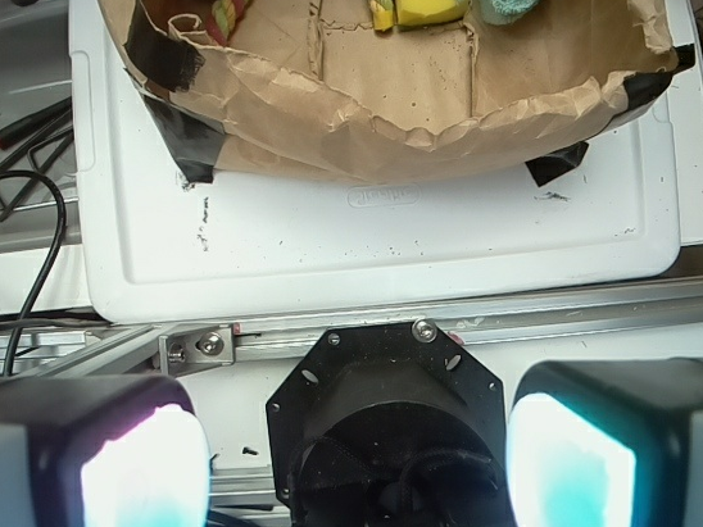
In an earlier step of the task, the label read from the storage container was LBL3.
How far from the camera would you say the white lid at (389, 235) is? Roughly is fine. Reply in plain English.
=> Looks like 31 cm.
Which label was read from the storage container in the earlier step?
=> The label read from the storage container was LBL3.
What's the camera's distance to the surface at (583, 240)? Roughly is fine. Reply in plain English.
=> Somewhere near 30 cm.
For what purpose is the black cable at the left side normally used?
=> Carrying power or data
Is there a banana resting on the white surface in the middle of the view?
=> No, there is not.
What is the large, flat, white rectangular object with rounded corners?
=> A plastic lid
